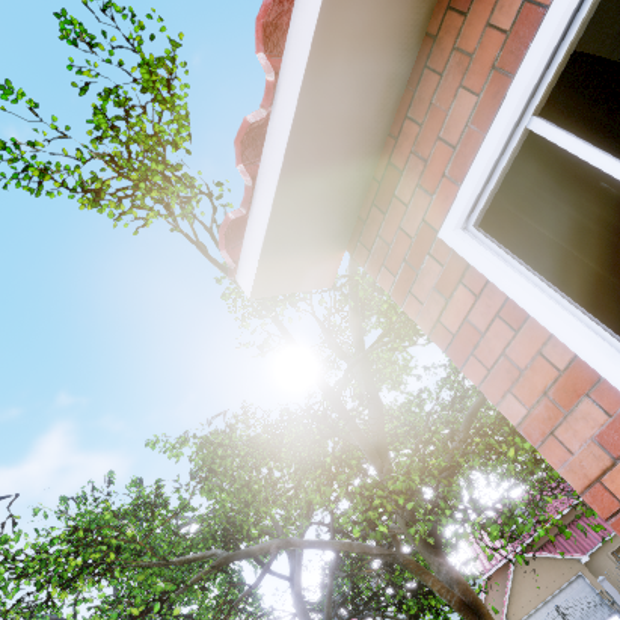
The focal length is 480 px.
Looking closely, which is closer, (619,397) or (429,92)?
(619,397)

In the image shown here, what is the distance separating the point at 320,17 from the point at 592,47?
221 cm

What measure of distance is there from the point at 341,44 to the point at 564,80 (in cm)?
95

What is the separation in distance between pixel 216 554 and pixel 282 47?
351 inches

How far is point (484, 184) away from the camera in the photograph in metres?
2.14

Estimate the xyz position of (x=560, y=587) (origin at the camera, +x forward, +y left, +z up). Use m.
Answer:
(29.78, -15.98, -17.68)

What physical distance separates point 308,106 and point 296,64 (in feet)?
0.59

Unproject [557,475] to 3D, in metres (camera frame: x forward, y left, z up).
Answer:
(6.02, -3.18, -2.13)

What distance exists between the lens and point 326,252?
2.97 meters

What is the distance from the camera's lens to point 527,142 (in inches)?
83.2

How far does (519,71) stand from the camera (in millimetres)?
1914

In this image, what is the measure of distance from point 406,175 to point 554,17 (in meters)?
0.94

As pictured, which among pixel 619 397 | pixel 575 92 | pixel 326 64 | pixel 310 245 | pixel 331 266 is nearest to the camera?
pixel 619 397

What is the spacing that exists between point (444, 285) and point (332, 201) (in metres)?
0.79

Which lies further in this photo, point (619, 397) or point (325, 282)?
point (325, 282)

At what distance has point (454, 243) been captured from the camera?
7.54 feet

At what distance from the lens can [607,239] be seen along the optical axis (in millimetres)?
1901

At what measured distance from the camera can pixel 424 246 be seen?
98.3 inches

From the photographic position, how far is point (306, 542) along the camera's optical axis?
9.34 metres

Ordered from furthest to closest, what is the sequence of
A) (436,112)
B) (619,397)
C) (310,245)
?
(310,245) → (436,112) → (619,397)

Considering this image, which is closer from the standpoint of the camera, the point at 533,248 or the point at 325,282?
the point at 533,248

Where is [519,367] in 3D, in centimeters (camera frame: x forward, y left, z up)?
(213, -95, -26)

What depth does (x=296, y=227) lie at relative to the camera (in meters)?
2.70
